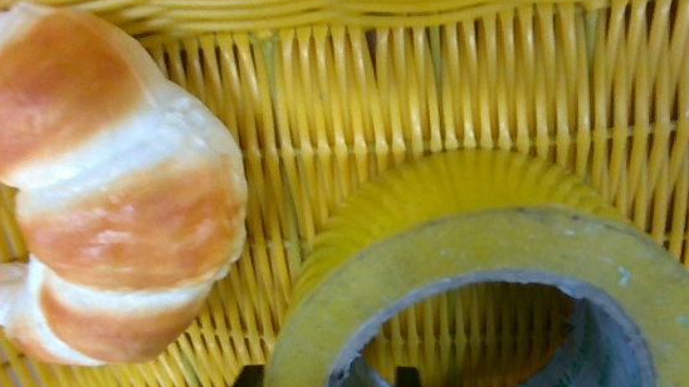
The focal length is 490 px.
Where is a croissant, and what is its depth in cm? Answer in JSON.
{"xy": [104, 172], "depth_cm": 10.5}
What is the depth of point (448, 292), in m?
0.163
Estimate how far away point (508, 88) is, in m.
0.136
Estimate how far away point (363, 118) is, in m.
0.142
